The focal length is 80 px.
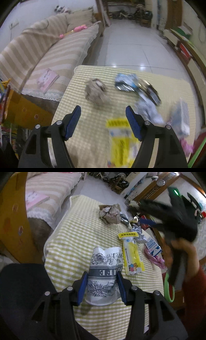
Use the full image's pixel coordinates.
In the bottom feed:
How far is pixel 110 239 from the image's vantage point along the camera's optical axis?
0.25m

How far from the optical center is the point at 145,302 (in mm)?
62

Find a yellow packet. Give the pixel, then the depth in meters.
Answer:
[131, 254], 0.232 meters

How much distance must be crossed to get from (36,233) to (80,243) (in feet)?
0.64

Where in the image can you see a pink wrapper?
[155, 260]

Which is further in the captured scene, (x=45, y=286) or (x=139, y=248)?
(x=139, y=248)

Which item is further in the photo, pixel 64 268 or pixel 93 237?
pixel 93 237

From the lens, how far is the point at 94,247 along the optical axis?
202mm

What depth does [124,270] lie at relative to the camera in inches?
8.77

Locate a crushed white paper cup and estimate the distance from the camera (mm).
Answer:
(105, 265), 104 mm

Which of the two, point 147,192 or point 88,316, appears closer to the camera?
point 88,316

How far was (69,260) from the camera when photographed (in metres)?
0.15

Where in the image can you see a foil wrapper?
(139, 234)

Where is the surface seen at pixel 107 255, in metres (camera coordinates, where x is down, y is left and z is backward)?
(0.003, -0.006, -0.113)

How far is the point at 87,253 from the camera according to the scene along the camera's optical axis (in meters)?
0.18

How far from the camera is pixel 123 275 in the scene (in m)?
0.21

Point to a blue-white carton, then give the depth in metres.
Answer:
[153,246], 0.302 metres

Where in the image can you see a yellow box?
[14, 221]

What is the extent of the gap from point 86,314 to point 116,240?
0.23 meters

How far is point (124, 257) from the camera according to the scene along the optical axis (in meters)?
0.24

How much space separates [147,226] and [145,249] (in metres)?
1.33

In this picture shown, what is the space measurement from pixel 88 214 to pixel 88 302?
0.831ft

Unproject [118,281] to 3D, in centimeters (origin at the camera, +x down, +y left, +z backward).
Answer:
(3.6, -2.1, -9.9)
